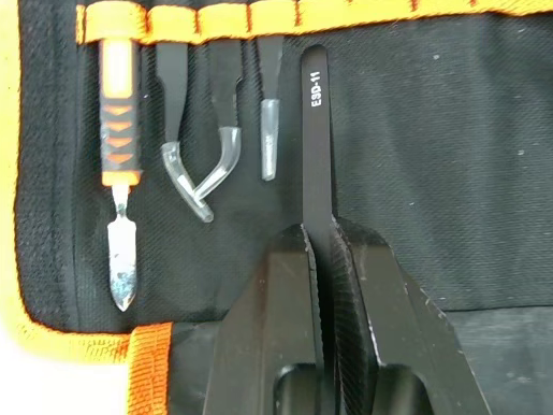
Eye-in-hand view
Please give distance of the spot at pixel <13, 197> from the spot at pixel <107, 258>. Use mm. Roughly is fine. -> 31
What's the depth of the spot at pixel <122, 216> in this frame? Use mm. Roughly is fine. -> 121
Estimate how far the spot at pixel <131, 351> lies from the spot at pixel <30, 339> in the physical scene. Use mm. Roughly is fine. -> 29
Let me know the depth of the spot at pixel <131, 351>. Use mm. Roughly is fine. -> 115
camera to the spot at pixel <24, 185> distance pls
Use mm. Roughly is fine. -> 118
